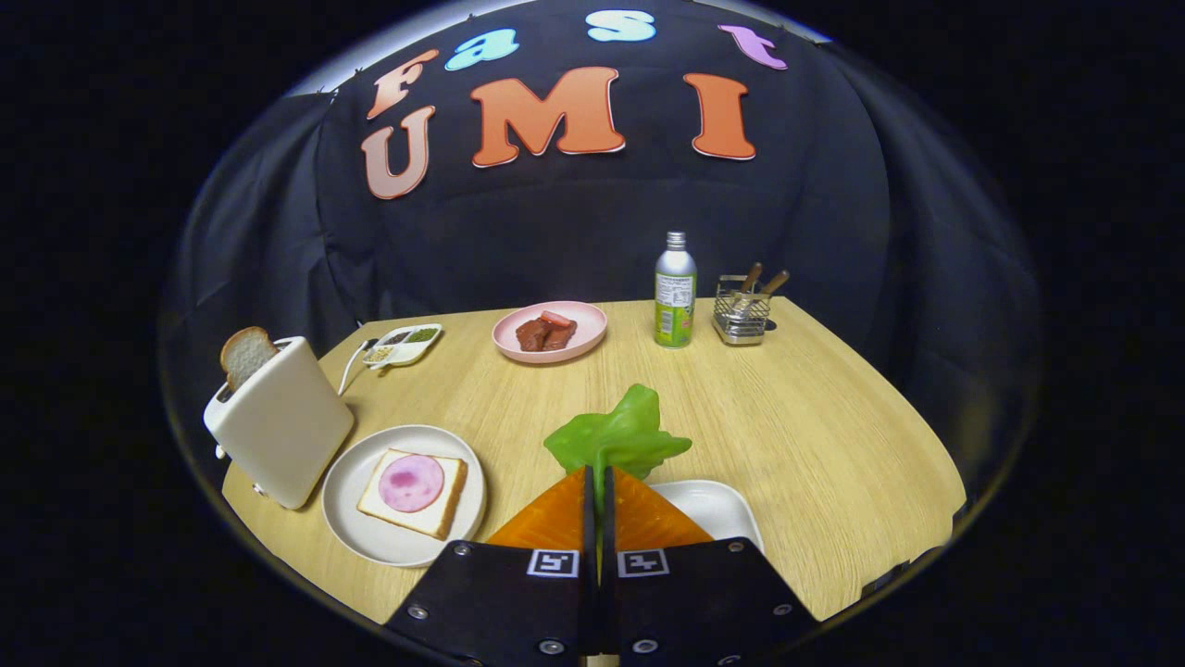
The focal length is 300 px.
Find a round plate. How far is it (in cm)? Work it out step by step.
Pixel: (590, 318)
Endpoints: (494, 342), (606, 322)
Size in pixels = √((606 - 494)² + (342 - 322)²) = 114 px
Actual size ≈ 21.3 cm
Depth = focal length · actual size / size in pixels = 300 · 21.3 / 114 = 56.1 cm
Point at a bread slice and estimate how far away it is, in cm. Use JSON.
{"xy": [430, 520], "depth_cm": 18.8}
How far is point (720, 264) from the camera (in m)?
0.70
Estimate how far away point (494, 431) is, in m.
0.34
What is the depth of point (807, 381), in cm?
37.8
